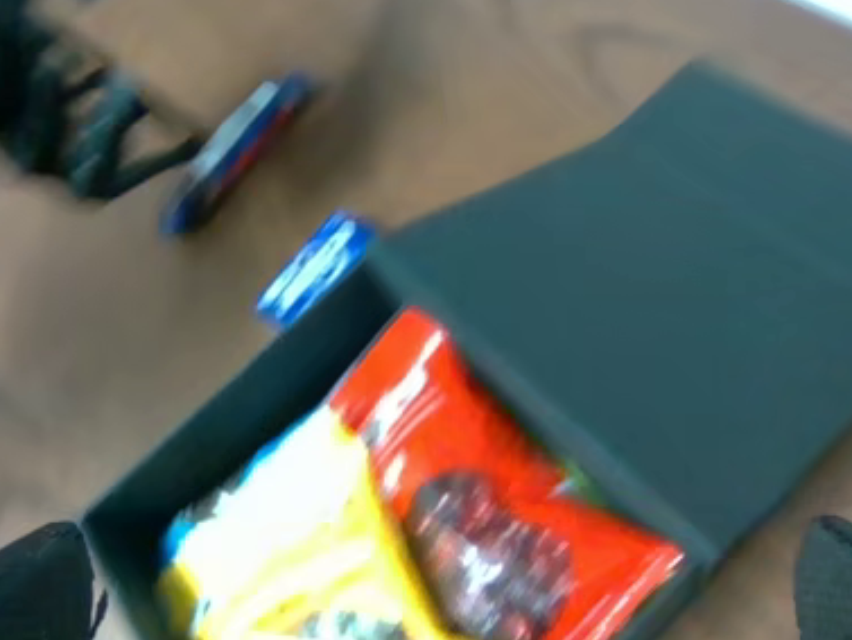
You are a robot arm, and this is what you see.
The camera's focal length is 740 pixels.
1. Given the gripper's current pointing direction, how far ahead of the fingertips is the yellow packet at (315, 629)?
Around 139 millimeters.
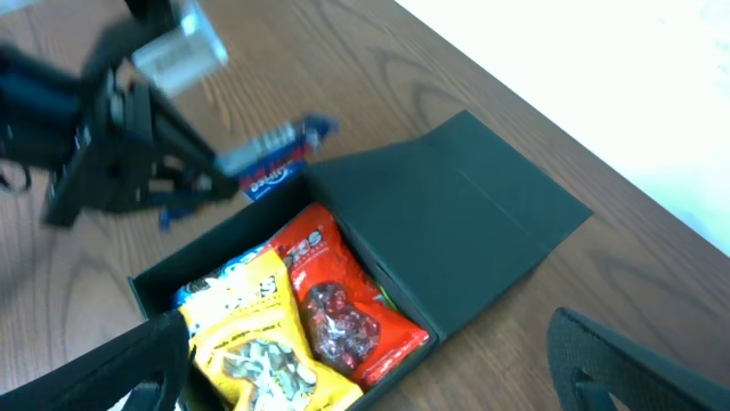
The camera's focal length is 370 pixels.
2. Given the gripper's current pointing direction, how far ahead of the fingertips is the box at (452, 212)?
Around 278 millimeters.
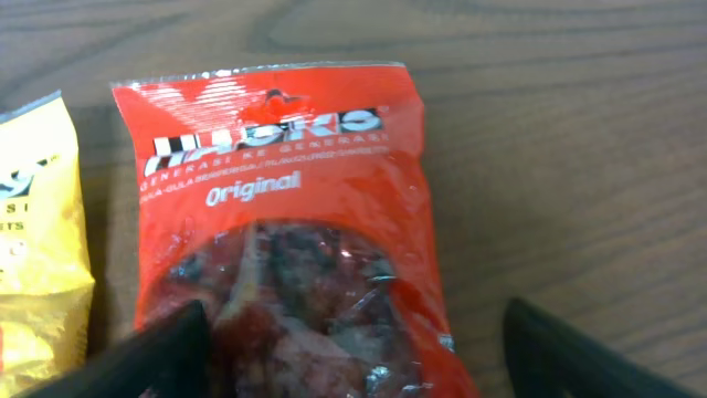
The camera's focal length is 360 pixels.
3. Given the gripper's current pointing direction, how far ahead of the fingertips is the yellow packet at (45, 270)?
Around 25 millimeters.
